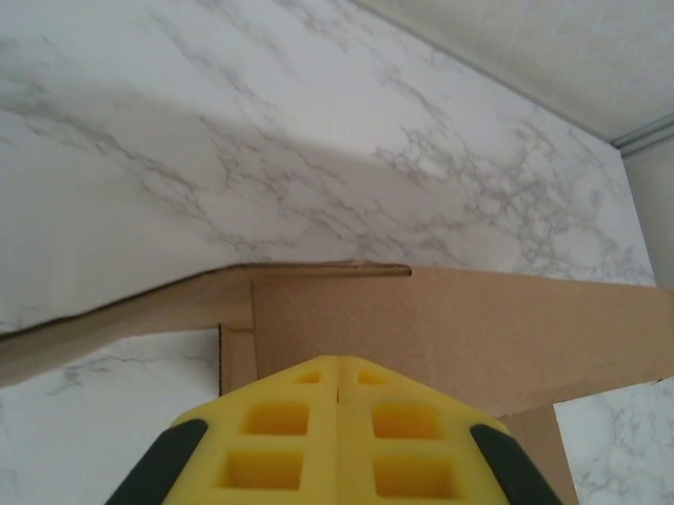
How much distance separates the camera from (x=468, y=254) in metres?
0.403

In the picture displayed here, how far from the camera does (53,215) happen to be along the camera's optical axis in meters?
0.220

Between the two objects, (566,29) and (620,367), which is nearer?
(620,367)

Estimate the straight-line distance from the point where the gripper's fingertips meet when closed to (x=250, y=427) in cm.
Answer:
3.0

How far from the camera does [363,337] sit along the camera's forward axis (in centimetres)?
12.7

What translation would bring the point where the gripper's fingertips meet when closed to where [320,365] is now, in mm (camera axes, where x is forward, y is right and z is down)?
(-10, -4, -6)

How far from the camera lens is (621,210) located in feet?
2.107

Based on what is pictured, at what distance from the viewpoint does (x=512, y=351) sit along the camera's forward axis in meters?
0.150

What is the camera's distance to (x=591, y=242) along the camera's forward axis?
0.556 m

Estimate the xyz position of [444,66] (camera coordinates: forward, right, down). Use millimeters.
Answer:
(475, 127, -214)

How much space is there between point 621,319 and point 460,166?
267 millimetres

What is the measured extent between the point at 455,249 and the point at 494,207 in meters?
0.094

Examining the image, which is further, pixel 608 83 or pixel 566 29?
pixel 608 83

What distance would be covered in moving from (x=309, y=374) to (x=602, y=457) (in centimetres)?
49.7

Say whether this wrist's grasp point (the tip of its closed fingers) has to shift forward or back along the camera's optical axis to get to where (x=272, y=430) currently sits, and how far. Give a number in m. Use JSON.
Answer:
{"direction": "back", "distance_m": 0.022}

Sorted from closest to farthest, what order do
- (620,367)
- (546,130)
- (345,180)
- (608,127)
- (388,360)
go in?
1. (388,360)
2. (620,367)
3. (345,180)
4. (546,130)
5. (608,127)

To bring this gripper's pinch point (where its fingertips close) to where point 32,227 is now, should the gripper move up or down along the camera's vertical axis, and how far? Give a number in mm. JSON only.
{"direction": "up", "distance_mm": 42}

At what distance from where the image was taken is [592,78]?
0.585 m

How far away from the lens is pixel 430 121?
1.409 ft

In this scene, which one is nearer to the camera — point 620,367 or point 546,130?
point 620,367

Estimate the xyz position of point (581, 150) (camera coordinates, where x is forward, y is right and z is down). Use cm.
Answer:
(62.2, 37.5, -15.2)

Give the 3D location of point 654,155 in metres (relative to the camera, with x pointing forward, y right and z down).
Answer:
(0.711, 0.556, -0.167)

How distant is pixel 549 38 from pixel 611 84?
0.166 m

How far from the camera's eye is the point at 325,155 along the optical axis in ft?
1.111

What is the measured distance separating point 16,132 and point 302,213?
0.580 ft

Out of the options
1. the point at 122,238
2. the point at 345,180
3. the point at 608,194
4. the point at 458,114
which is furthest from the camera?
the point at 608,194

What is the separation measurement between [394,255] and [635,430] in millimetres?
397
